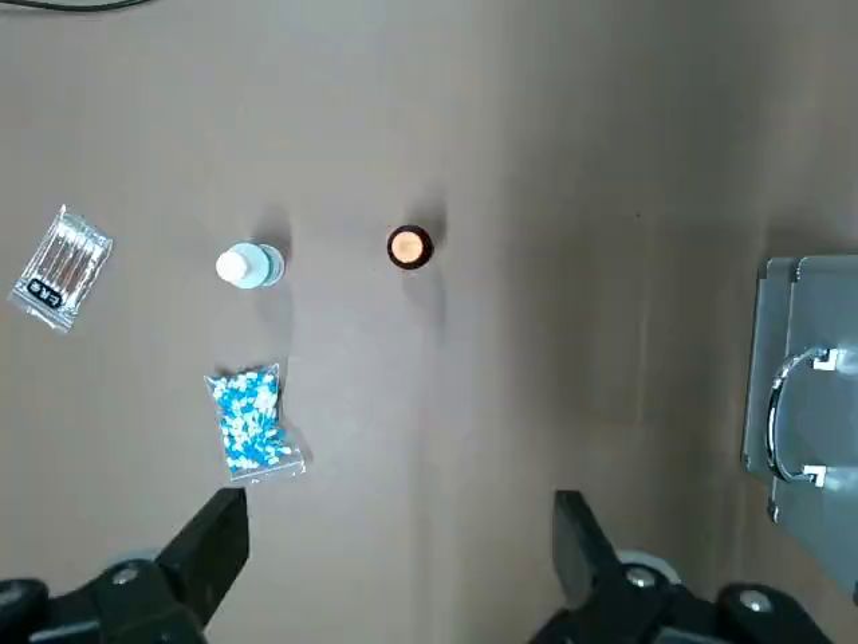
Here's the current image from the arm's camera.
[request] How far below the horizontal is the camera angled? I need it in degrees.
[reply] 83
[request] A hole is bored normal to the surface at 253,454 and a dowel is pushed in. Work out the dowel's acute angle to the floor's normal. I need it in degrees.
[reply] 5
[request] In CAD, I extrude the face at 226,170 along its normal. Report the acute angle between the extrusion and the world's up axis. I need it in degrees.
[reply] 0
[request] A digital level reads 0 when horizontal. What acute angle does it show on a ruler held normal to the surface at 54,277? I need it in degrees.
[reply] 90
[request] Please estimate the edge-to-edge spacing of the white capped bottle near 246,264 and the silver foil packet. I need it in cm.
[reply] 18
